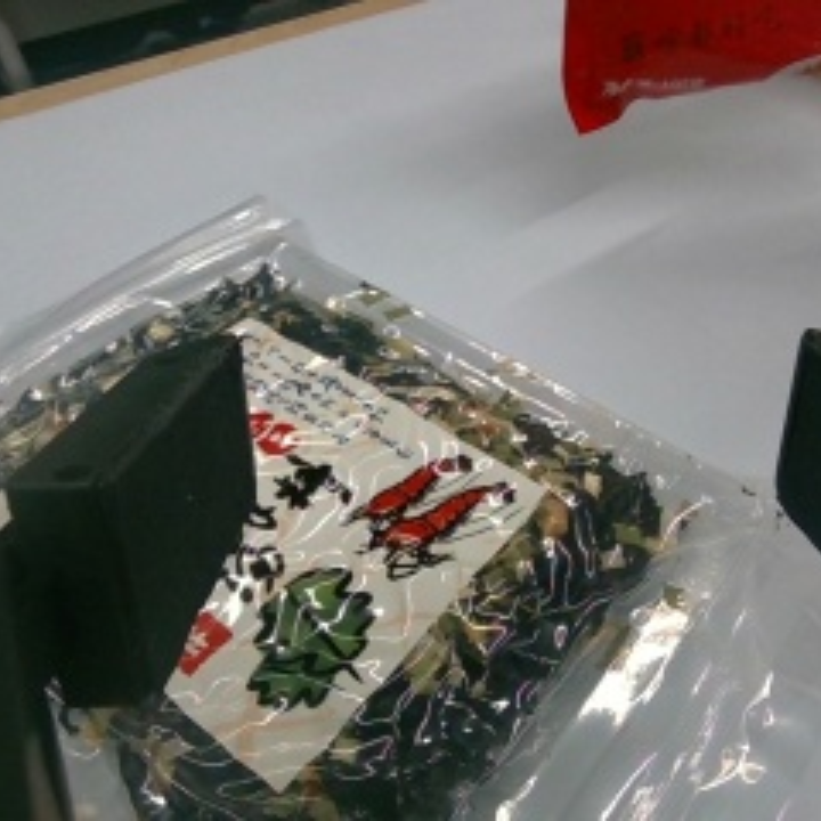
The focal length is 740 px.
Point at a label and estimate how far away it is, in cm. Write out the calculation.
Position in the image: (388, 504)
Opposite edges: (203, 725), (395, 402)
Apparent span = √((395 − 203)² + (725 − 402)²) = 376 px
Actual span ≈ 10.1 cm
Depth = focal length × actual span / apparent span = 740 × 10.1 / 376 = 19.9 cm
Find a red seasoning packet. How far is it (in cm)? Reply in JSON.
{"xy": [651, 49], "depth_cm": 25.6}
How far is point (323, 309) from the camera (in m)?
0.257
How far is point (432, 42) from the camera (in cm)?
43.9
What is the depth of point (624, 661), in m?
0.174
